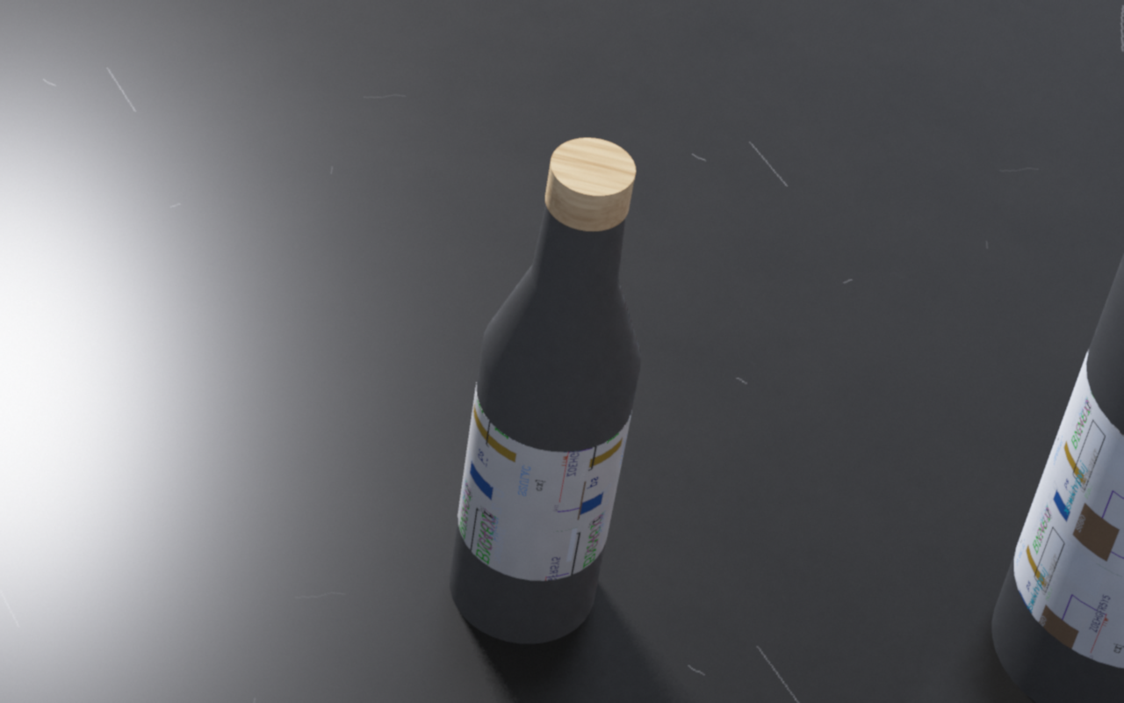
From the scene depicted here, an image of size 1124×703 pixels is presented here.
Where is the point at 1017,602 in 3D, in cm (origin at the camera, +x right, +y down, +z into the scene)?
(18.3, 10.1, 110.9)

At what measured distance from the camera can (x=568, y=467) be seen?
1034mm

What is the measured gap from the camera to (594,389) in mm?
1010

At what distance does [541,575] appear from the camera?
1.078m

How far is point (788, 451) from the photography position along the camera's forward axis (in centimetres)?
120.0

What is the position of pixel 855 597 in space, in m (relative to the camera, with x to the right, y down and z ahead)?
(0.122, 0.102, 1.146)

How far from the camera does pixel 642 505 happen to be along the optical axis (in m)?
1.168

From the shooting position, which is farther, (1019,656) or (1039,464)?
(1039,464)

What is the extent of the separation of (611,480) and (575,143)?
0.493ft

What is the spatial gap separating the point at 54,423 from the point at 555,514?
0.785 feet

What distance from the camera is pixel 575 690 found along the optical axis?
1.095 m

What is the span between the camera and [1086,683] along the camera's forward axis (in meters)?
1.096

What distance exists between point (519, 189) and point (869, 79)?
0.672 ft

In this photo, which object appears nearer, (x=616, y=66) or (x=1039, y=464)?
(x=1039, y=464)

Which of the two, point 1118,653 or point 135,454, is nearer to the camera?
point 1118,653

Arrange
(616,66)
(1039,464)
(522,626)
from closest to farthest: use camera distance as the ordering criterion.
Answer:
(522,626) < (1039,464) < (616,66)

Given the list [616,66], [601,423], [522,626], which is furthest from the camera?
[616,66]

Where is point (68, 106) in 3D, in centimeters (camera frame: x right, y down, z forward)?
(-23.3, -11.5, 130.0)

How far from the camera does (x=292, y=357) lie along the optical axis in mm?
1204

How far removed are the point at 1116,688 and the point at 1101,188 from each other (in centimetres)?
33.5

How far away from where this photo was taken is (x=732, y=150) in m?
1.335

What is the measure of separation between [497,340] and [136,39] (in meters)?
0.400

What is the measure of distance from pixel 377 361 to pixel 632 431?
0.382 feet
